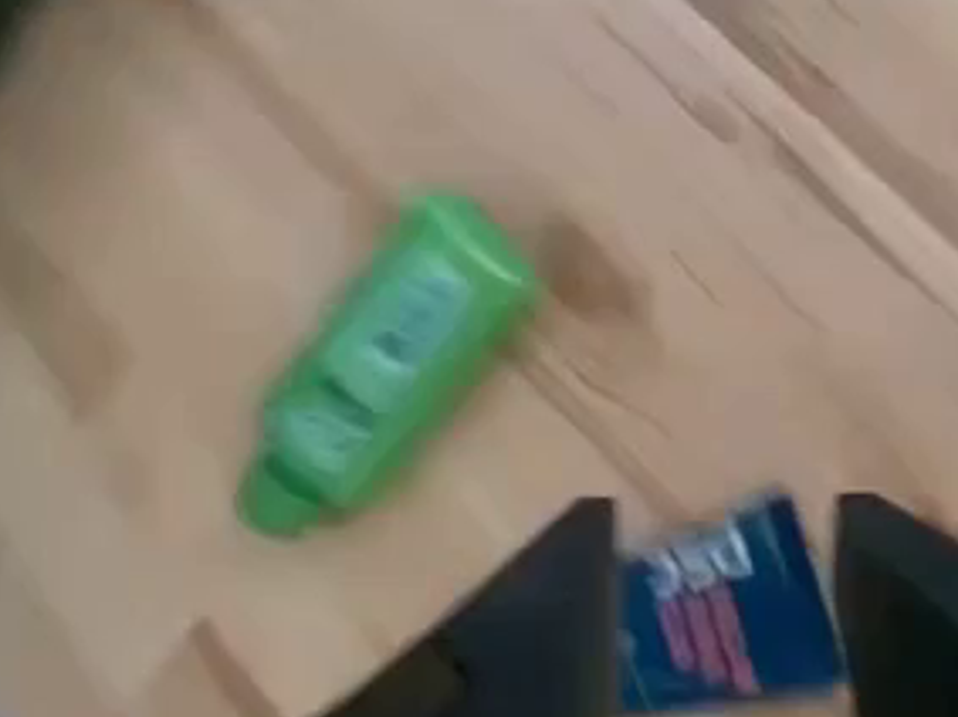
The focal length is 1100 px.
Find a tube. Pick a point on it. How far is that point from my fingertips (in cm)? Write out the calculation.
Where the fingertips would meet: at (744, 533), depth ≈ 10.9 cm
Tube: at (387, 363), depth ≈ 26.6 cm
Forward = object depth − fingertip depth = 26.6 − 10.9 = 15.7 cm
Right of the fingertips ≈ -7.1 cm
Down from the fingertips ≈ -1.4 cm
Straight-line distance = √(forward² + right² + down²) = √(15.7² + (-7.1)² + (-1.4)²) = 17.3 cm
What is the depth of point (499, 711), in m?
0.06
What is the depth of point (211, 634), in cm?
32.1
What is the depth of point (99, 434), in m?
0.33
